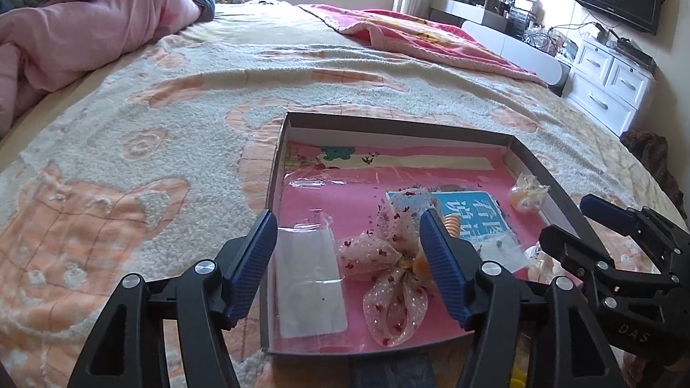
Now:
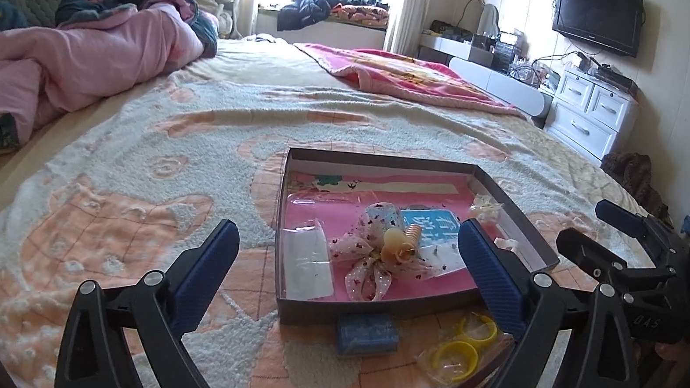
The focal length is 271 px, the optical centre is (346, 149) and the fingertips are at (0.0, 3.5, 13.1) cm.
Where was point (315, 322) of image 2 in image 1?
[321, 364]
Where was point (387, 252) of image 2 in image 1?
[422, 262]
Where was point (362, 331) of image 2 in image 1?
[388, 383]
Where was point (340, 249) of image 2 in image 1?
[356, 257]
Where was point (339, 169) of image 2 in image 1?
[351, 138]
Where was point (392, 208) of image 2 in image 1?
[427, 197]
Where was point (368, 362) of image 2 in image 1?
out of view
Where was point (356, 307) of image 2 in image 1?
[377, 355]
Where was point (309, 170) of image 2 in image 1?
[313, 140]
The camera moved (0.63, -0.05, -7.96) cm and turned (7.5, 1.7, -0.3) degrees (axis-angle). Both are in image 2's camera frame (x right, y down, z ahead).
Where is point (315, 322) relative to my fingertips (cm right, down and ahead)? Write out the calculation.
Match in image 1: (321, 364)
Lens distortion: too large to triangulate
Estimated depth ≈ 17.4 cm
Right of the camera ≈ -2.4 cm
Down from the camera ≈ 13.1 cm
From the fingertips = (right, down, depth) - fingertips = (-2.4, 13.1, 17.4) - (0.0, 3.5, 13.1) = (-2.4, 9.6, 4.3) cm
Is that point where the fingertips would close? no
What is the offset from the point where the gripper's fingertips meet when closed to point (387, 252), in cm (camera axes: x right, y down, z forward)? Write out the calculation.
Match in image 1: (422, 262)
Lens distortion: small
Corrected for the turn = (422, 262) rotated by (-7.5, -1.7, 0.3) degrees = (417, 306)
Disparity in y = 306 - 252 = 54 px
Pixels from centre = 306 - 149 = 157 px
Depth = (focal length · move down - pixels from centre · move ahead) / disparity = (271 · (-0.05) - 157 · (-7.96)) / 54 = (-13.55 - (-1249.72)) / 54 = 1236.17 / 54 = 22.9 cm
Right of the camera ≈ 3.7 cm
Down from the camera ≈ 9.3 cm
From the fingertips = (right, down, depth) - fingertips = (3.7, 9.3, 22.9) - (0.0, 3.5, 13.1) = (3.7, 5.8, 9.8) cm
Is that point where the fingertips would close? no
